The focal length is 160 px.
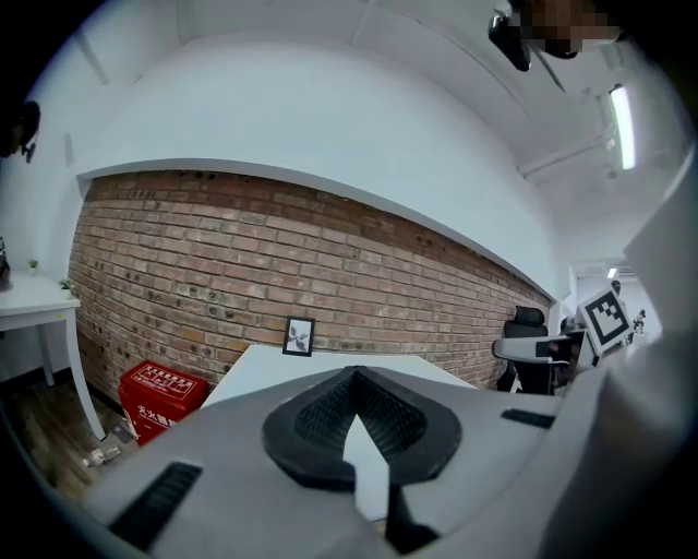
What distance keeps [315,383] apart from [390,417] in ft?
0.15

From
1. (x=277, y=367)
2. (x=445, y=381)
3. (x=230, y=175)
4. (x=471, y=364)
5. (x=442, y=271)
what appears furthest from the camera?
(x=471, y=364)

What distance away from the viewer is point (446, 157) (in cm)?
76.2

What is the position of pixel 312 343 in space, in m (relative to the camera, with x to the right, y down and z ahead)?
(-0.150, 0.242, 0.609)

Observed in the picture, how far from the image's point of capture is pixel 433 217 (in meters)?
0.69

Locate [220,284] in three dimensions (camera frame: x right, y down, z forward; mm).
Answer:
(-519, 12, 555)

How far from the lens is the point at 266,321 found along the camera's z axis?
604 millimetres

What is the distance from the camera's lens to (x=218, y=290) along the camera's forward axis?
551mm

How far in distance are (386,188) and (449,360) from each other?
103.4 centimetres

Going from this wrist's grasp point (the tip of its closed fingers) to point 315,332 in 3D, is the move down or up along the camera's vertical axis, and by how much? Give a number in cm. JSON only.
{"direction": "down", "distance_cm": 16.0}

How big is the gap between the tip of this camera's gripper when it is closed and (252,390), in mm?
384

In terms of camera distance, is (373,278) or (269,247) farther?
(373,278)

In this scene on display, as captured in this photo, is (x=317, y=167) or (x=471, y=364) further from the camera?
(x=471, y=364)

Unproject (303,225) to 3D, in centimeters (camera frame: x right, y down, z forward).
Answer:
(-20.1, -23.8, 66.2)

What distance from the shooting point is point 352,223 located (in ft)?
2.38

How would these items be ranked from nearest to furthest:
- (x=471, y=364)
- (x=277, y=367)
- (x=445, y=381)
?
(x=277, y=367) → (x=445, y=381) → (x=471, y=364)

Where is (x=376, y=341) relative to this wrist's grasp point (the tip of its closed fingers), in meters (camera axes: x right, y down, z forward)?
(0.112, 0.227, 0.629)

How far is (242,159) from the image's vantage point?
0.46m

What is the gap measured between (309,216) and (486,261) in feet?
4.14

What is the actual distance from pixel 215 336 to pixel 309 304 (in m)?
0.42

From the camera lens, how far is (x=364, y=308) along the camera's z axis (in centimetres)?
72.7

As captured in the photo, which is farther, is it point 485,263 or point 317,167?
point 485,263

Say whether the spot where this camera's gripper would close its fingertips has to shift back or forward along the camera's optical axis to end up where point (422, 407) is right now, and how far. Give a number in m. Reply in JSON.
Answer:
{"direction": "back", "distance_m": 0.055}

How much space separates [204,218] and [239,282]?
0.33 metres

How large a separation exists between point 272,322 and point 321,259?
328 mm

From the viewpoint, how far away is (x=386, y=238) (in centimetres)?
77.4

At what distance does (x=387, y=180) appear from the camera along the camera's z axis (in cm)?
63.0
